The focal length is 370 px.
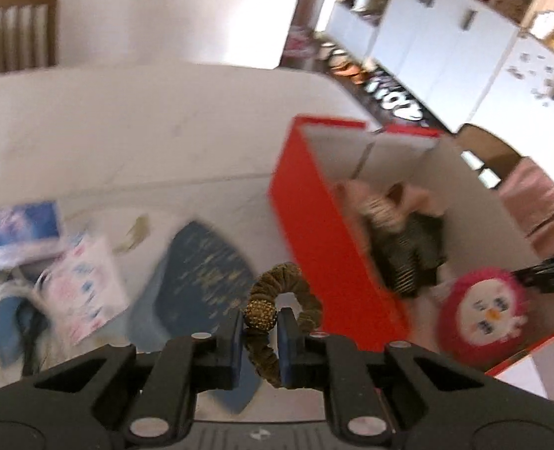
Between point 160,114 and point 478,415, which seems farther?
point 160,114

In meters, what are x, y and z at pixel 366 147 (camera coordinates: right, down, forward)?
(0.101, -0.087, 0.404)

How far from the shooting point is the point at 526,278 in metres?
0.312

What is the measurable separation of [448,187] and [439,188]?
0.014 m

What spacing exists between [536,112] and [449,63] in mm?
654

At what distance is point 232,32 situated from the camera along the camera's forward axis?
1.253 m

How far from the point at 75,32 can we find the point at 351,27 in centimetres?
229.5

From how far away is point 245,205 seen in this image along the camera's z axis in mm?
407

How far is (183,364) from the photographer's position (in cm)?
8.1

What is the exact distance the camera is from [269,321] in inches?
5.27

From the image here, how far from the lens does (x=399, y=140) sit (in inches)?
16.12

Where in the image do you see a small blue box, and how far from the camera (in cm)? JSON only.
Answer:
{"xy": [20, 226], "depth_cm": 27.1}

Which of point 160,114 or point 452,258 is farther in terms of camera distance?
point 160,114

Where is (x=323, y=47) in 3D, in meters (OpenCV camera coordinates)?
(0.377, -1.389, 2.660)

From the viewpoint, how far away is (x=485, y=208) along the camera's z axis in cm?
37.6

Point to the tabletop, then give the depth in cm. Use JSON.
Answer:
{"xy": [75, 137], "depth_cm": 40.7}

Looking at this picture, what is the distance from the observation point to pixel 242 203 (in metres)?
0.409

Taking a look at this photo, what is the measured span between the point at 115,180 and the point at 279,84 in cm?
36.1
